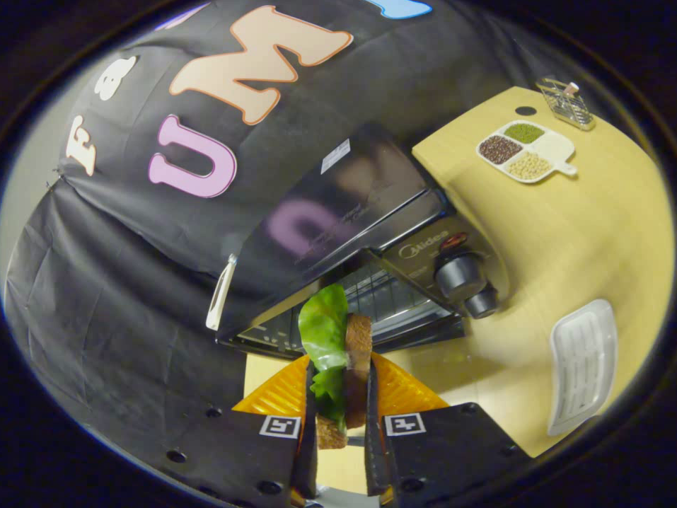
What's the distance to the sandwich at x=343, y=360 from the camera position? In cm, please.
approx. 11.2 centimetres
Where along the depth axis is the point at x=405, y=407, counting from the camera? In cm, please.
approx. 7.3 centimetres
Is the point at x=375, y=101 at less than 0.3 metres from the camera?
no
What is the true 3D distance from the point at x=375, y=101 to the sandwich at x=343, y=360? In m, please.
approx. 0.594 metres
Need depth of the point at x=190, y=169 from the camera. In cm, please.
approx. 57.8 centimetres
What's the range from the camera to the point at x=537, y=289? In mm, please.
approx. 177 millimetres
